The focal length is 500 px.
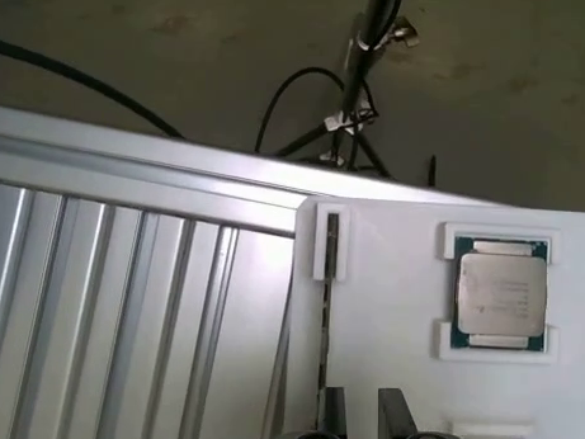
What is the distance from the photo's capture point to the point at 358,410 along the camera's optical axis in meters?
0.238

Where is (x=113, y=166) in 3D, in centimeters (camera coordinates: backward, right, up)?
(-25.8, -9.0, 2.7)

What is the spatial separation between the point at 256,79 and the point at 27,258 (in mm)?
956

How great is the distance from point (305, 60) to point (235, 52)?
16.1cm

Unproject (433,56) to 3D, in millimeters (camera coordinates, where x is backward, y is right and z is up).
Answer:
(-1148, 331, 383)

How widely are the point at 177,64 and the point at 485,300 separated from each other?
41.87 inches

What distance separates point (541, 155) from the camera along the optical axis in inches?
44.10

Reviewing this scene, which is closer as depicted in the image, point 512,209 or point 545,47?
point 512,209

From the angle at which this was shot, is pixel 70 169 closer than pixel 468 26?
Yes

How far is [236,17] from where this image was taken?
116.2 centimetres

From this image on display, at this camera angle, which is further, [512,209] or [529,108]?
[529,108]

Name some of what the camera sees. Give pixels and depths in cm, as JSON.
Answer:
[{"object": "processor chip", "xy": [501, 297], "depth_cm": 22.8}, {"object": "white tray", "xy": [581, 251], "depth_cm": 24.0}]

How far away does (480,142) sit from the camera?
1.124 metres

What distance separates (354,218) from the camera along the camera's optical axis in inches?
9.62

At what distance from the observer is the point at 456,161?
1.119 m

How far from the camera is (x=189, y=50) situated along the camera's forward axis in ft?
3.790

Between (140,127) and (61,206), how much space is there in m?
0.929

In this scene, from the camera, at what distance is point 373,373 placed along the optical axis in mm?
239
